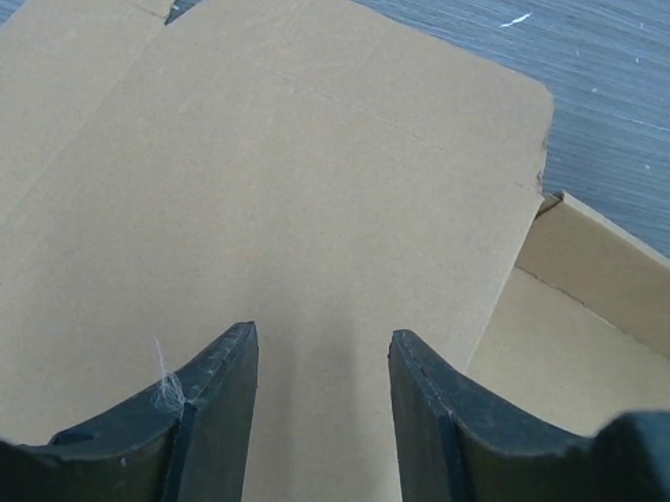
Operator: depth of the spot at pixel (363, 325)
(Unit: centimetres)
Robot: 18.9 centimetres
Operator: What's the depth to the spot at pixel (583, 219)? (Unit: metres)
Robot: 0.217 metres
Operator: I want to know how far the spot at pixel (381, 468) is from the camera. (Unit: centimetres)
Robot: 17.3 centimetres
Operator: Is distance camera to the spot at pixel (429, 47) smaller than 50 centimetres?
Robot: yes
